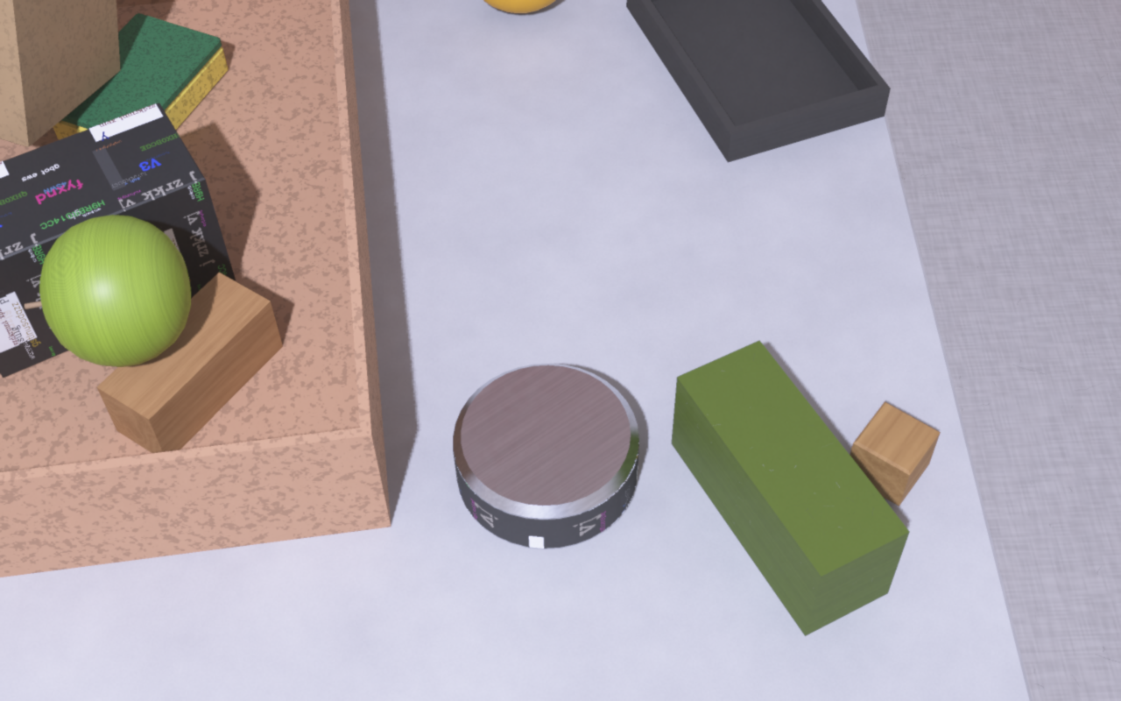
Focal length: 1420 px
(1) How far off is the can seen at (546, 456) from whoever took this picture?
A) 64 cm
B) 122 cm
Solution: A
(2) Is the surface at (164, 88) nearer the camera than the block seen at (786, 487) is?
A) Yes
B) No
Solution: B
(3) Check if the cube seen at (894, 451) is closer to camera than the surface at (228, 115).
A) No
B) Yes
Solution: B
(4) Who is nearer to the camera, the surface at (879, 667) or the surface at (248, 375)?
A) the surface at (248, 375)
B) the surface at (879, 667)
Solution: B
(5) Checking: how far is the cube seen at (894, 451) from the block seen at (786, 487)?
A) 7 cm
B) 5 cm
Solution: A
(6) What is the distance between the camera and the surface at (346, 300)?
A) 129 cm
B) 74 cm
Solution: B
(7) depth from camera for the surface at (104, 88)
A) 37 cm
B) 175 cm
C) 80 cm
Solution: C
